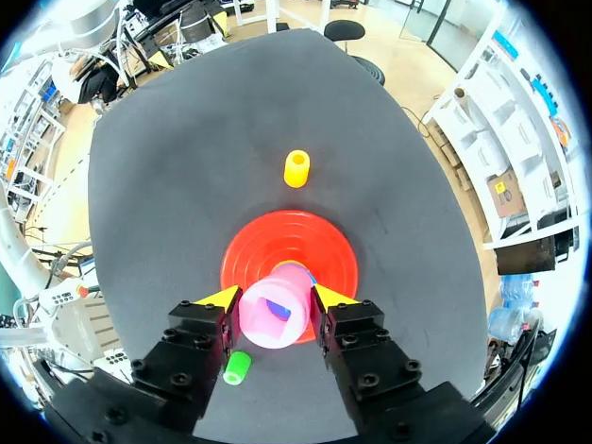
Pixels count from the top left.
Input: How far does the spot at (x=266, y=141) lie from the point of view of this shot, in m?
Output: 0.281 m
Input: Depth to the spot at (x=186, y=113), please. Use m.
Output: 0.288 m
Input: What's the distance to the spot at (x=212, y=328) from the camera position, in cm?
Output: 7.3 cm
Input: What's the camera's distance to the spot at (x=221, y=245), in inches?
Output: 9.9 in
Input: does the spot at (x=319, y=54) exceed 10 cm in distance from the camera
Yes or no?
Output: yes
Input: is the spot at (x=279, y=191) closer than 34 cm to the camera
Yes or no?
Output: yes
